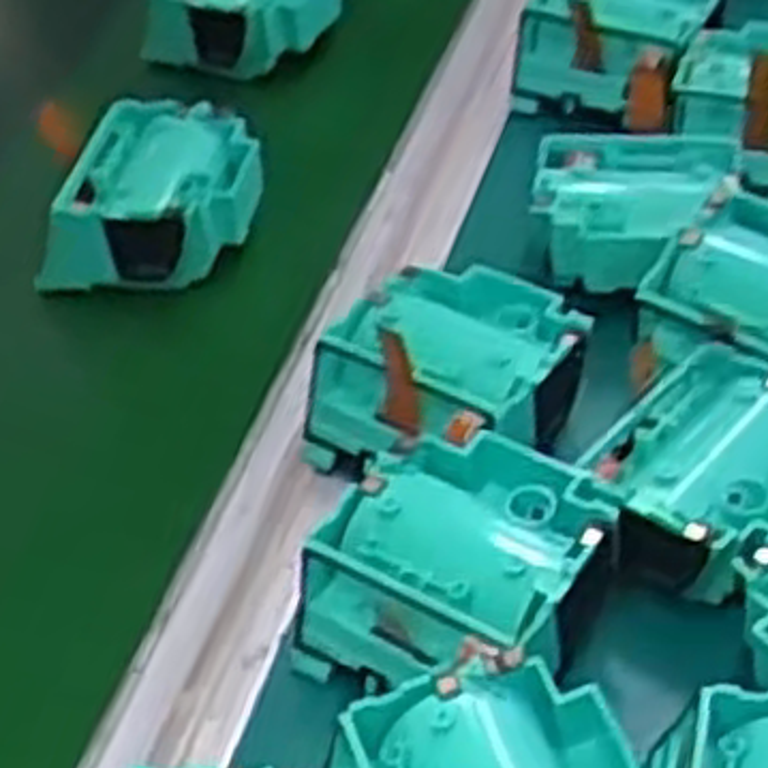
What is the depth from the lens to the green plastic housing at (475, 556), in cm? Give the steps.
Edge pixels: (305, 544), (609, 544)
Real size across the line of sight ≈ 9.0 cm
Size in pixels = 609 − 305 = 304 px
Focal length ≈ 1570 px
Depth = focal length × real size ÷ size in pixels = 1570 × 9.0 ÷ 304 = 46.5 cm
